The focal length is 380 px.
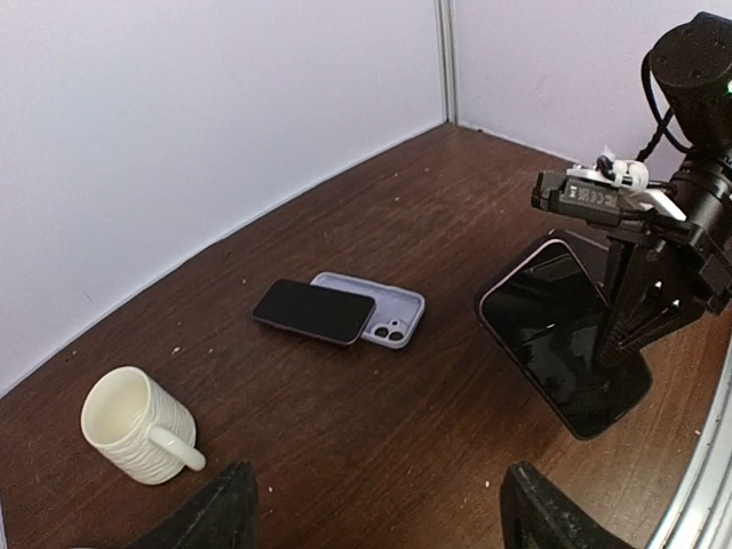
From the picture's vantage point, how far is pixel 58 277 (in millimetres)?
466

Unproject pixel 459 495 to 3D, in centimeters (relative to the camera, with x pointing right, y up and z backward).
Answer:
(7.1, -17.8, -29.1)

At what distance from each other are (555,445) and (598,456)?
0.045m

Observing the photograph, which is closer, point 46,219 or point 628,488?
point 628,488

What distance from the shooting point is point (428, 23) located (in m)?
0.721

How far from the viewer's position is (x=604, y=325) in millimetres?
224

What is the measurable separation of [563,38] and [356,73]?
16.38 inches

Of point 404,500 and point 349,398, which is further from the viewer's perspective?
point 349,398

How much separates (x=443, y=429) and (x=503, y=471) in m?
0.070

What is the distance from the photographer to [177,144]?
52.2 centimetres

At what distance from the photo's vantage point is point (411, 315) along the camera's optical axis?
0.440 m

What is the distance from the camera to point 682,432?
27.9cm

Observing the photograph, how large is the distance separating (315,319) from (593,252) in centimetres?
37.2

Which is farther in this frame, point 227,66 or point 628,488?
point 227,66

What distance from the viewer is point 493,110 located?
0.809 m

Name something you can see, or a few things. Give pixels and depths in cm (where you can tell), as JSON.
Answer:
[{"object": "lilac phone case", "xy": [395, 318], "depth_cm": 44.0}, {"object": "black phone", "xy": [315, 311], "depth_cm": 44.2}, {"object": "cream ribbed mug", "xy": [132, 426]}]

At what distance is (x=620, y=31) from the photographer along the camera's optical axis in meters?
0.480

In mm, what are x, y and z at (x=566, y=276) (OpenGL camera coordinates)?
(126, 7, -233)
